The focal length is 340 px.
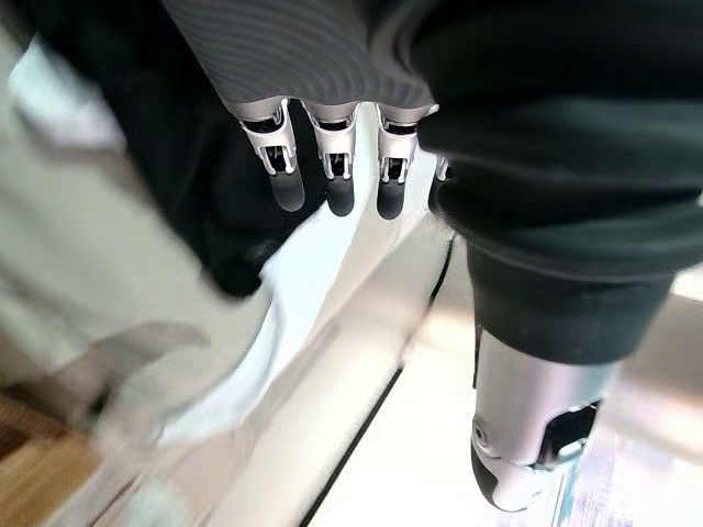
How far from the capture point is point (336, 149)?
142mm

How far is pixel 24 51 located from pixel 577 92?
1.111 feet

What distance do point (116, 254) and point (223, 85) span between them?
1.032 ft

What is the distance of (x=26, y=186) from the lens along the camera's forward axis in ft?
0.902

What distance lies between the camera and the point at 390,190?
16.1 cm

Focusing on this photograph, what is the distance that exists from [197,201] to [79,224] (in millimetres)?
104

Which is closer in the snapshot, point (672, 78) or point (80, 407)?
point (672, 78)

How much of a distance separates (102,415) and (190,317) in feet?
0.921

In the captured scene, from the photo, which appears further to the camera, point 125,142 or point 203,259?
point 203,259

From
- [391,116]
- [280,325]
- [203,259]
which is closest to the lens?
[391,116]

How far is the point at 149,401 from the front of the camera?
0.477 metres

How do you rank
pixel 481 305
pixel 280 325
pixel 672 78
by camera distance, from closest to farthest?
pixel 672 78
pixel 481 305
pixel 280 325

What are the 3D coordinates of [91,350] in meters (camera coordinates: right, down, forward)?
(-0.336, 0.084, 0.427)

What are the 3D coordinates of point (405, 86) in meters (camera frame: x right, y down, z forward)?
(0.010, -0.045, 0.077)

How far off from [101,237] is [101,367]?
23.1 centimetres

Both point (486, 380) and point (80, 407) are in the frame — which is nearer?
point (486, 380)

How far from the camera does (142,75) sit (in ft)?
0.761

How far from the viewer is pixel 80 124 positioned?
0.244 meters

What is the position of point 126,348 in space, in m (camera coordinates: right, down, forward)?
(-0.278, 0.077, 0.408)

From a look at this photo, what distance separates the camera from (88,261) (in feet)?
1.061

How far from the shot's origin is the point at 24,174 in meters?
0.269

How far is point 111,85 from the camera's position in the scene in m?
0.229

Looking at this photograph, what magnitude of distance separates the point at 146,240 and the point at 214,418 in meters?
0.321
